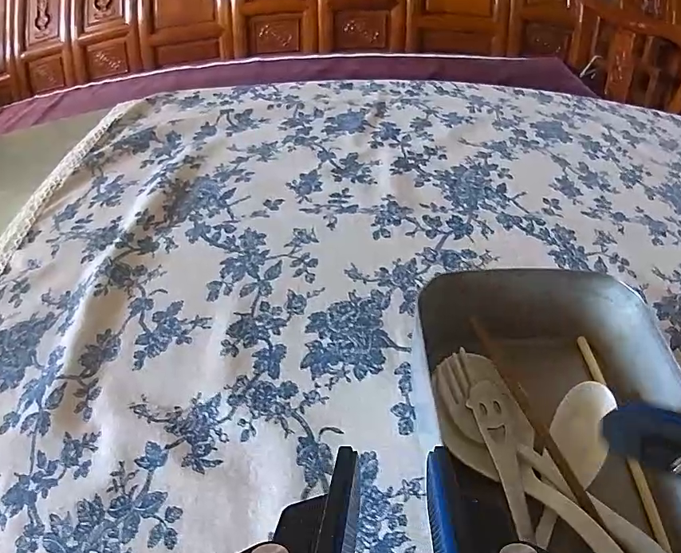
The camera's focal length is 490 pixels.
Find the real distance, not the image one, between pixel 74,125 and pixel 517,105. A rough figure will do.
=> 0.59 meters
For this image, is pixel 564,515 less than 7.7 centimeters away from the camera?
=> no
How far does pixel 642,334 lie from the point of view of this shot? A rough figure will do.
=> 0.22 meters
